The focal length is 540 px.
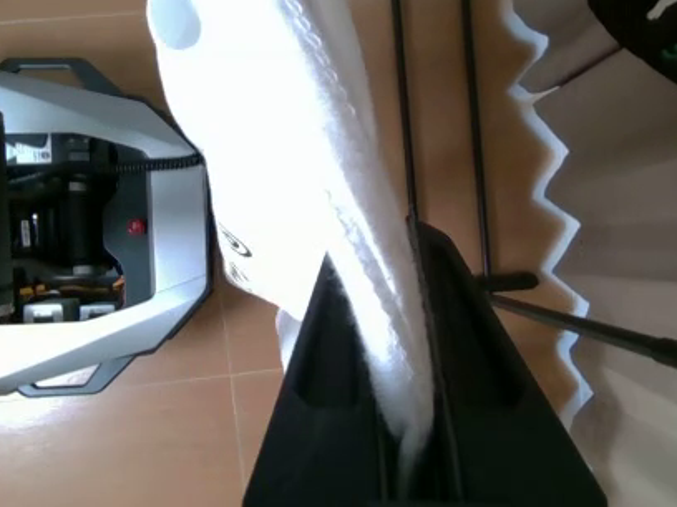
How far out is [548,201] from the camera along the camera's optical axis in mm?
1279

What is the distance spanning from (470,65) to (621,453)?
91.7cm

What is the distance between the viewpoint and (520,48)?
4.170 ft

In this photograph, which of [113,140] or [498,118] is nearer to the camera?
[113,140]

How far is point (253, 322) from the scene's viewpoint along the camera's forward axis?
123.2 cm

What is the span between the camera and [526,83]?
4.057ft

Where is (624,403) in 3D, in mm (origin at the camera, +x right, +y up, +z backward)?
(578, -304, -1050)

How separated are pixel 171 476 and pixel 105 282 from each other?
0.496 m

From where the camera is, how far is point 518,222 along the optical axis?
127.7 centimetres

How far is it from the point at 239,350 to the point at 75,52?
732mm

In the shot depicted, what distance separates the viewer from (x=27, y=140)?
0.940 meters

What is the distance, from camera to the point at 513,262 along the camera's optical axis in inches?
50.30

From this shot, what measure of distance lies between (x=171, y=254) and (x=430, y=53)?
762 mm

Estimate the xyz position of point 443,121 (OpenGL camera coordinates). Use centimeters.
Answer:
(24.9, 31.2, -126.1)

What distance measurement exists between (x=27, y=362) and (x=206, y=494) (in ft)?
1.743

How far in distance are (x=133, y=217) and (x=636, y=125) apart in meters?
0.901

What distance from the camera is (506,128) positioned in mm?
1270

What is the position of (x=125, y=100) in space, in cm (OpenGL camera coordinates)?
(-37.7, 27.1, -94.6)

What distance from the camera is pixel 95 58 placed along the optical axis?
112.6 centimetres

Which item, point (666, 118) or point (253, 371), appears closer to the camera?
point (666, 118)

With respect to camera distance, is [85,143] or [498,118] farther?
[498,118]
